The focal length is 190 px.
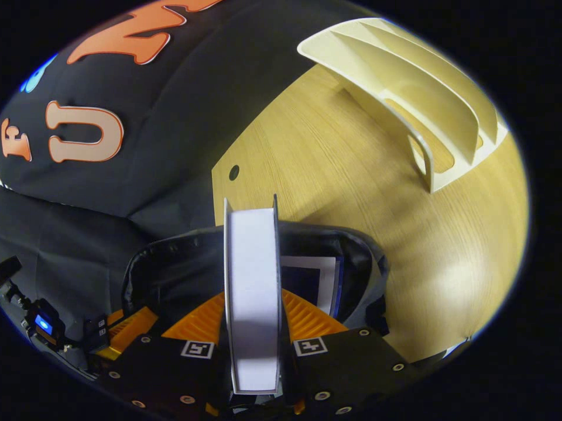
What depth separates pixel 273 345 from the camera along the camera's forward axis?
9.3 cm

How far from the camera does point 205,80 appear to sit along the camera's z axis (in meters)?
0.357

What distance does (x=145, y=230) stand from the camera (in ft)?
2.651

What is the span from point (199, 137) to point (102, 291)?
90.2 centimetres

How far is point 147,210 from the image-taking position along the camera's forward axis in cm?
77.8

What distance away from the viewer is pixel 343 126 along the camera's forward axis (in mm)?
331

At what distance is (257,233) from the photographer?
120 mm

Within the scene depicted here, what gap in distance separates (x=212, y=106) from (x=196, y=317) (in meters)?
0.577

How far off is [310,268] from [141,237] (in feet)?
2.938

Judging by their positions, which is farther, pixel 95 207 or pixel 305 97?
pixel 95 207

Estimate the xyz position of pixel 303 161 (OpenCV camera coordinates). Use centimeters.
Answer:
(5.2, -12.1, 39.7)

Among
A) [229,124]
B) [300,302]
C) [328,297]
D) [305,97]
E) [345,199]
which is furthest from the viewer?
[229,124]

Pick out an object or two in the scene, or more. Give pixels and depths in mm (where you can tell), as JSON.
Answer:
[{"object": "cream bookshelf", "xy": [421, 99]}, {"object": "white book", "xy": [251, 280], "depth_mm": 109}, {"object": "worktop", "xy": [339, 169], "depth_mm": 330}]

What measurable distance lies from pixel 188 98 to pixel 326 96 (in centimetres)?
36.6

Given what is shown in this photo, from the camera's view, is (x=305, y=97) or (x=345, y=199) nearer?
(x=345, y=199)

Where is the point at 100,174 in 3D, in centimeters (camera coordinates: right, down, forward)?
(-68.5, -17.3, 46.7)

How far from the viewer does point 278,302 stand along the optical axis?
4.17 inches

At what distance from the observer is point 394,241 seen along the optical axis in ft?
0.779
